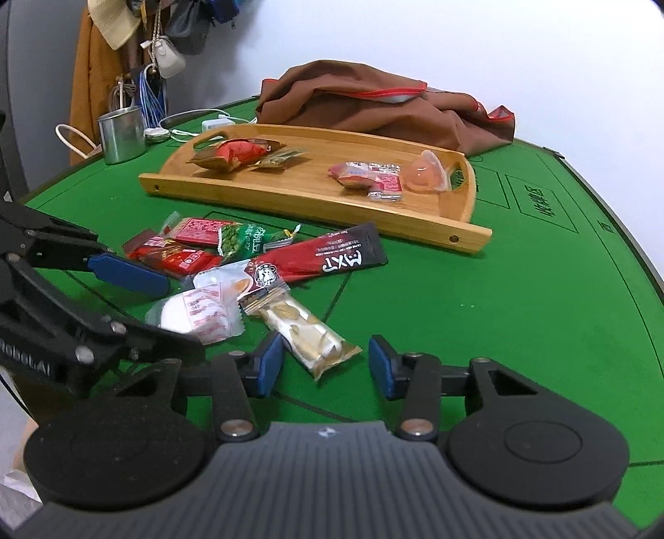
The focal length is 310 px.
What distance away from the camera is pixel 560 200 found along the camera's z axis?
1.327ft

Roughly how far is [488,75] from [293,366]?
36.60 inches

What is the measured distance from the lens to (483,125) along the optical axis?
0.63 metres

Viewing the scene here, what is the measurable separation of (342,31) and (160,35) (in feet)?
1.79

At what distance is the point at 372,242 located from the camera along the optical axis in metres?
0.24

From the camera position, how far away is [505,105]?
70.9 cm

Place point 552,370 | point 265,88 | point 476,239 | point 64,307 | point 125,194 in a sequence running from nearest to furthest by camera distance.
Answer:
point 64,307 < point 552,370 < point 476,239 < point 125,194 < point 265,88

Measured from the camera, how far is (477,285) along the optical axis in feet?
0.75

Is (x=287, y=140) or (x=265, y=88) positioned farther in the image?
(x=265, y=88)

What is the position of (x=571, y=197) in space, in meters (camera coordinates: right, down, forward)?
(0.448, -0.122, 0.427)

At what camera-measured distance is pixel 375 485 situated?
40 millimetres

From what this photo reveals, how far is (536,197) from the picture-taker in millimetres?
398

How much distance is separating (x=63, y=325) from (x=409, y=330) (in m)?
0.19

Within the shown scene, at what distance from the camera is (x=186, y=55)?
759mm

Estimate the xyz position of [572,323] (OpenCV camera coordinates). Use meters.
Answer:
(0.205, 0.050, 0.195)

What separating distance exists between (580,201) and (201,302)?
2.021 feet

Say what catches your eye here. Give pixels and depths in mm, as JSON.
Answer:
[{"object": "brown bag", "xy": [374, 108], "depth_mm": 449}, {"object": "long red stick packet", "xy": [324, 259], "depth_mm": 226}, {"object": "steel cup", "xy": [121, 135], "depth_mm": 421}, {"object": "tray", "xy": [291, 195], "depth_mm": 274}, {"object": "gold-and-white packet", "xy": [305, 332], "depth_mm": 160}]

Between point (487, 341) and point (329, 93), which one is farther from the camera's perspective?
point (329, 93)
